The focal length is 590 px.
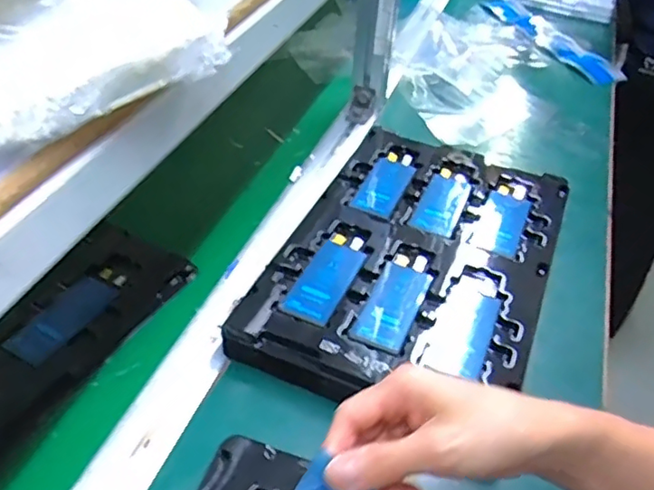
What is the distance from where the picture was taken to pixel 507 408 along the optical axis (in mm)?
317

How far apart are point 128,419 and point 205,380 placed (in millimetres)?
62

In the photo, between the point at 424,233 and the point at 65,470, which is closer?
the point at 65,470

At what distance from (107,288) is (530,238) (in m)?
0.390

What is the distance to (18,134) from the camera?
269 mm

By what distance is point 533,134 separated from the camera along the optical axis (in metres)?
0.756

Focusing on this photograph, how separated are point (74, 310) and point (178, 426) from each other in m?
0.144

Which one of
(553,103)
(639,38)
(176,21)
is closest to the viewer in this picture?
(176,21)

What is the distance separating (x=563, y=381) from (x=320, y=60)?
544 millimetres

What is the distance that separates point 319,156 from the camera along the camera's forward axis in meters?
0.686

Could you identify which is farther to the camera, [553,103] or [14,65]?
[553,103]

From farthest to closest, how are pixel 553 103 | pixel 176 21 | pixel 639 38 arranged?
pixel 639 38 → pixel 553 103 → pixel 176 21

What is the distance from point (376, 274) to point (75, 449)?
268 mm

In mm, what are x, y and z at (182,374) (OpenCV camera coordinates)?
(-114, 103, 472)

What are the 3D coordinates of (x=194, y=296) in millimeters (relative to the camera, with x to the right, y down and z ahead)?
(-117, 46, 530)

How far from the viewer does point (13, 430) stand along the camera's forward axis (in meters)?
0.431

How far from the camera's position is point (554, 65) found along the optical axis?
88.5 centimetres

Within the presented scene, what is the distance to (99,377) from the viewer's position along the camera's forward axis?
0.465 m

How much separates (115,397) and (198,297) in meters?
0.111

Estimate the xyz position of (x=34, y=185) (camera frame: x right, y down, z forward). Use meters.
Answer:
(-0.139, -0.028, 0.287)

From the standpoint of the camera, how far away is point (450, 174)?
62.0 centimetres

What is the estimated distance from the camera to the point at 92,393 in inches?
17.93

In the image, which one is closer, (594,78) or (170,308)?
(170,308)
